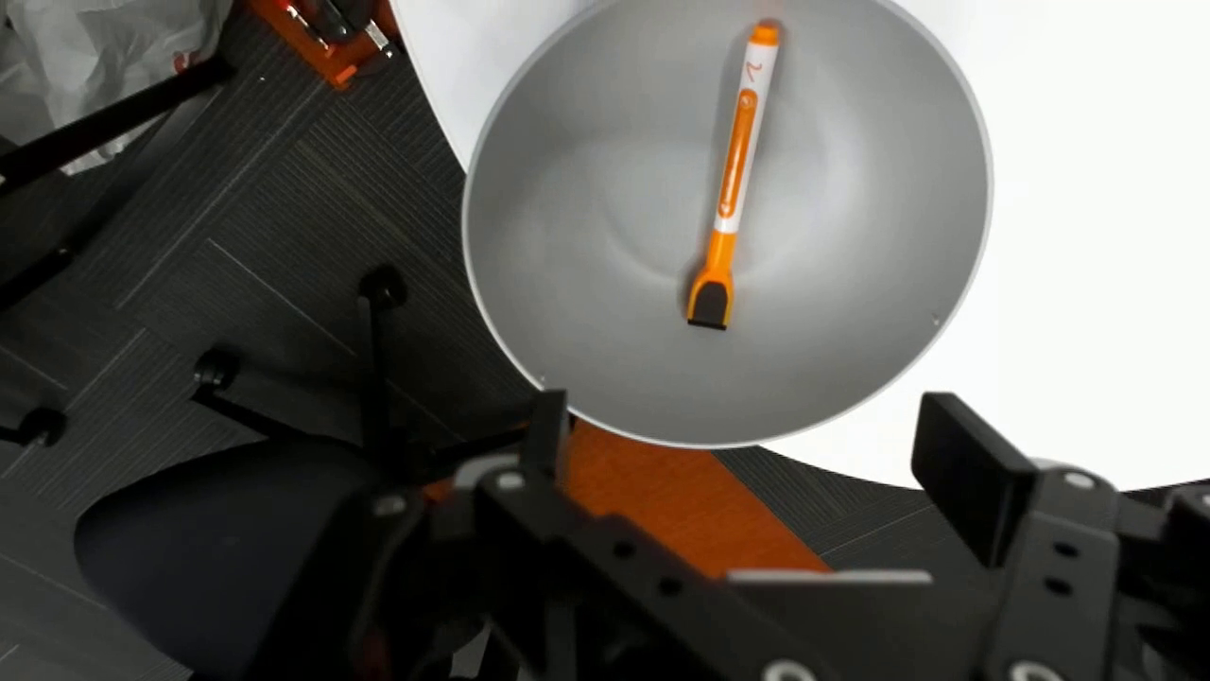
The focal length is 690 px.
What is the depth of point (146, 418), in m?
1.448
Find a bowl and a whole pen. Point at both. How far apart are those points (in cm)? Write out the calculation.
Bowl: at (586, 237), depth ≈ 28.8 cm
Whole pen: at (737, 170), depth ≈ 26.7 cm
Difference in the image plane ≈ 6.3 cm
Depth difference = 28.8 - 26.7 = 2.1 cm
Distance = √(difference in the image plane² + depth difference²) = √(6.3² + 2.1²) = 6.6 cm
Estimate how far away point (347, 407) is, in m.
1.397
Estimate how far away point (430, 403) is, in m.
1.387
